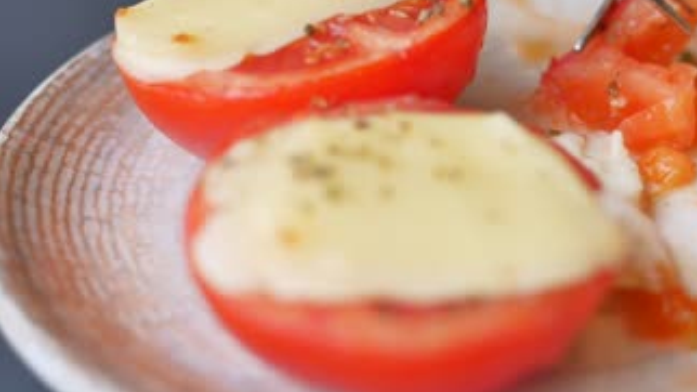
The distance of the tomato half with cheese crust @ 403,330 from the baked tomato half @ 392,325 is about 0.2 cm.
The real width of the baked tomato half @ 392,325 is roughly 6.4 cm.
